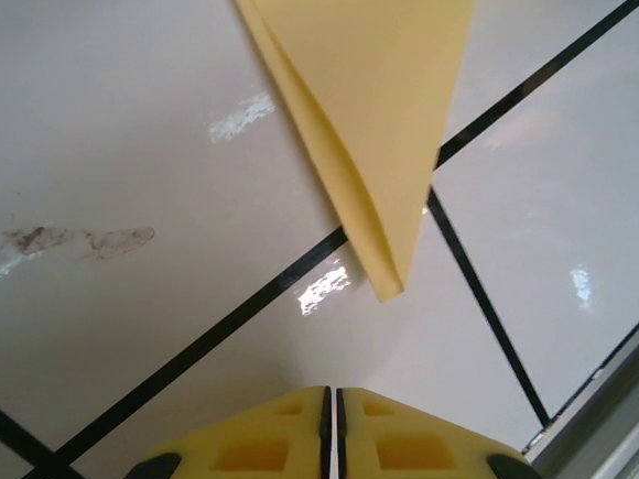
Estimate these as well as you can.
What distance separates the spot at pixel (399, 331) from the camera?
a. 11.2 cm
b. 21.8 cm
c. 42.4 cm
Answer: a
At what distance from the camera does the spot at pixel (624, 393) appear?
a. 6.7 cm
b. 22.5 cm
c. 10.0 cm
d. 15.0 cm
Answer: d
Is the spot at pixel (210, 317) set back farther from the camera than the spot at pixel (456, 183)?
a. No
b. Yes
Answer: a
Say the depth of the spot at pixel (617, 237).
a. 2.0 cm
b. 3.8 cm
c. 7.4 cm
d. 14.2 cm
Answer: d
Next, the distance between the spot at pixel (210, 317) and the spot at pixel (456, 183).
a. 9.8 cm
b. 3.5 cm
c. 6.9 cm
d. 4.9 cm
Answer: c
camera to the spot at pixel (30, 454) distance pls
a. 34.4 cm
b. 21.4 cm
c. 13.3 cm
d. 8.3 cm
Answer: d
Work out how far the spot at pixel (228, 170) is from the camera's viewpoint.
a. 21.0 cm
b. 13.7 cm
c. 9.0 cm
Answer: c
